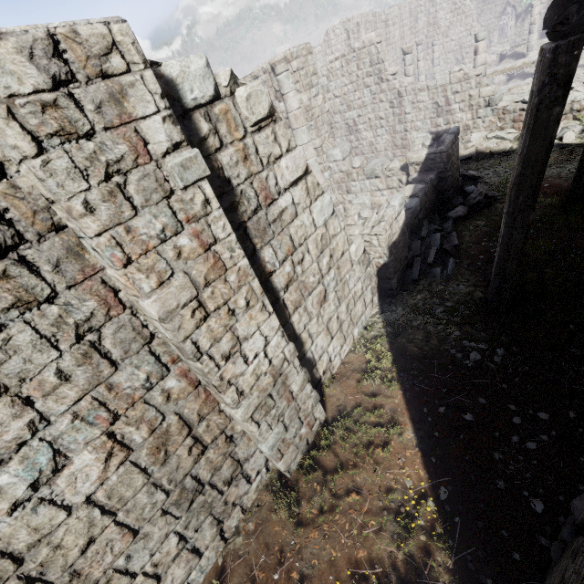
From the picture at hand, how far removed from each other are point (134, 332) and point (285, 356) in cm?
221

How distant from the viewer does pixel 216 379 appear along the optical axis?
360 centimetres

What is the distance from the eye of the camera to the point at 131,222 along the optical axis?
2625 mm

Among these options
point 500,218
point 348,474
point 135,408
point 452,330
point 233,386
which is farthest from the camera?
point 500,218

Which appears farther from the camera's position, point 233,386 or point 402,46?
point 402,46

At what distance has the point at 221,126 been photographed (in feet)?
11.9

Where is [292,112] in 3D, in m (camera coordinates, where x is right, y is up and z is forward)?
(0.02, 6.96, 11.34)

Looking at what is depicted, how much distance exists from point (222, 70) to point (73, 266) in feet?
9.45

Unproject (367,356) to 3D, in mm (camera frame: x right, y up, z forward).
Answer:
(1691, -1445, 6559)

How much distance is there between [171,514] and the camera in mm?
3850

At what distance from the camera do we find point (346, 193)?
12898 mm

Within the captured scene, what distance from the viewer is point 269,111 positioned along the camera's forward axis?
4141 mm

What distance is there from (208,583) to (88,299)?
4.65 meters

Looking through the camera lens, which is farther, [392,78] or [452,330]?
[392,78]

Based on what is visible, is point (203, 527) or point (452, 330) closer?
point (203, 527)

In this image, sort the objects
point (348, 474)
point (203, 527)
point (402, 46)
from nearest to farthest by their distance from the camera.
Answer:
point (203, 527), point (348, 474), point (402, 46)

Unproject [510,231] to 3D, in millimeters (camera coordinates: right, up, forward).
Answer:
(3871, 1075, 5172)

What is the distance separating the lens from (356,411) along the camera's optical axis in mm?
5645

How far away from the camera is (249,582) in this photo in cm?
422

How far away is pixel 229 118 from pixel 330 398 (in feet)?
17.5

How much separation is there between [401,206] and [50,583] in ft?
27.5

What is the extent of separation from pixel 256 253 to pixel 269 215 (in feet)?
2.03

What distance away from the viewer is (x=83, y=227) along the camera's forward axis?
238 centimetres
